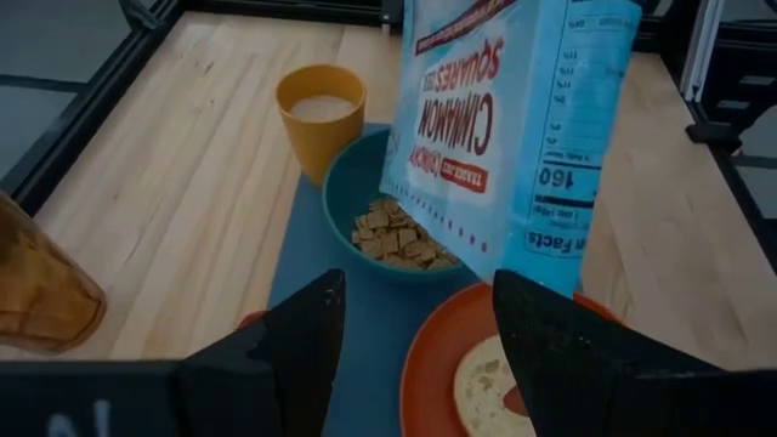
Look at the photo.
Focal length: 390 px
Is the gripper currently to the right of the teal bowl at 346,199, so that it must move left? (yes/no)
yes
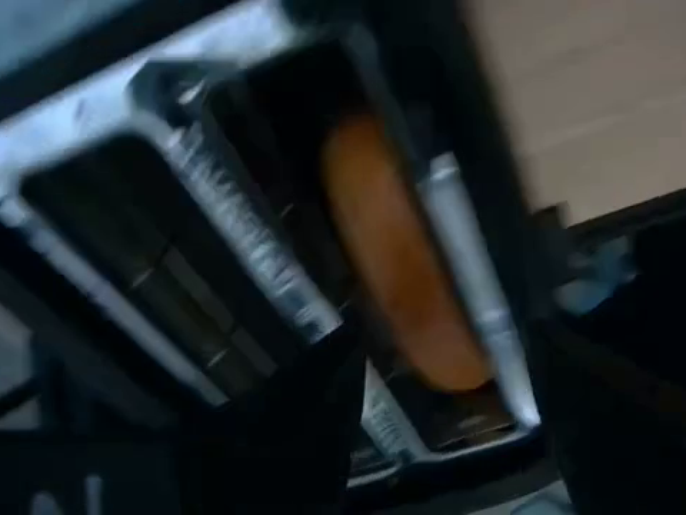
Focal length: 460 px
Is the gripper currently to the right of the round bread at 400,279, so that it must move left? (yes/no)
yes
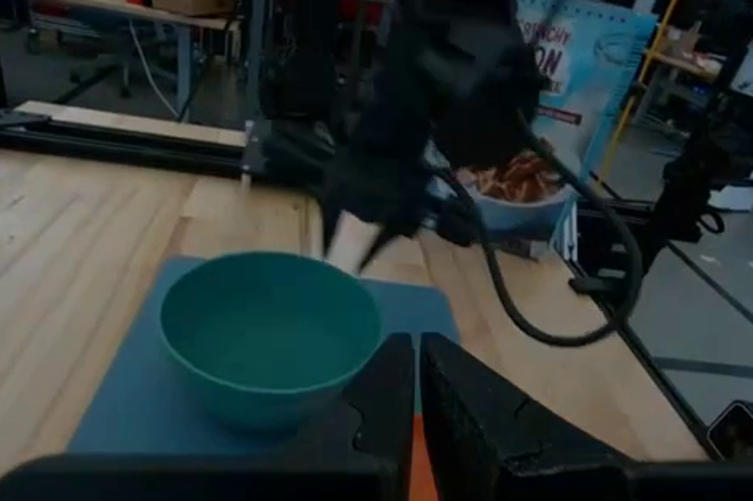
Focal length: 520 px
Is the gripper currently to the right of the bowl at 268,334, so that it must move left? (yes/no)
yes
